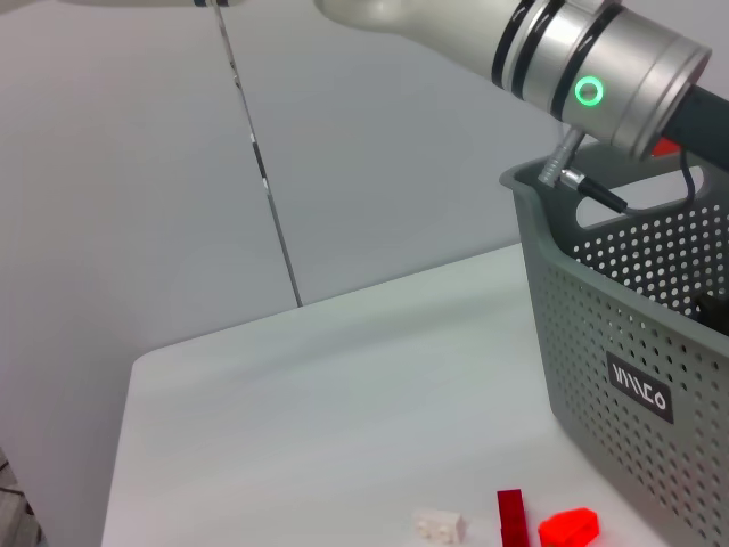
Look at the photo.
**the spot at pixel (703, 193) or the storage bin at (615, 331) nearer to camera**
the storage bin at (615, 331)

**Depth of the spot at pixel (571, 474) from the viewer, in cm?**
~49.0 cm

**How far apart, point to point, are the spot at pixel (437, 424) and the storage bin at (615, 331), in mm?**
~235 mm

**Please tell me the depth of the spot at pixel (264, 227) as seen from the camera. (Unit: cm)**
~87.3 cm

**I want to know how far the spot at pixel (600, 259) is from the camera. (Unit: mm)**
~551 mm

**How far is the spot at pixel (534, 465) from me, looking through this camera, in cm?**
~50.7 cm

